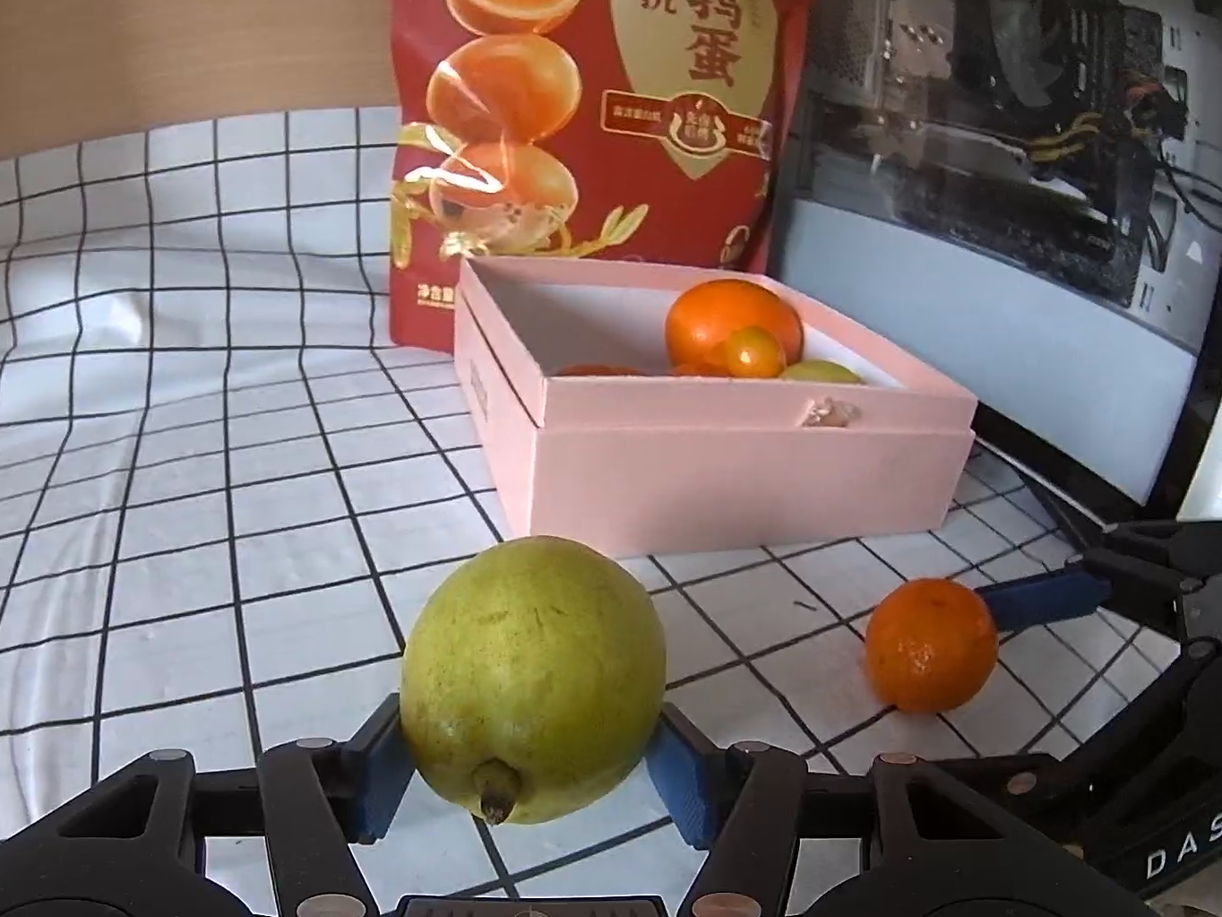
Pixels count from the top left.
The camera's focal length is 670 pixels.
- Which of the red snack bag and the pink box is the camera farther from? Tell me briefly.
- The red snack bag is further away.
- Quick check: width of the green pear seen at (x=533, y=664) (inches)? Tell me briefly.
- I'd say 1.9 inches.
- Tell me the distance between the camera and the green pear seen at (x=533, y=664). [inches] Tell me briefly.
- The depth is 4.4 inches.
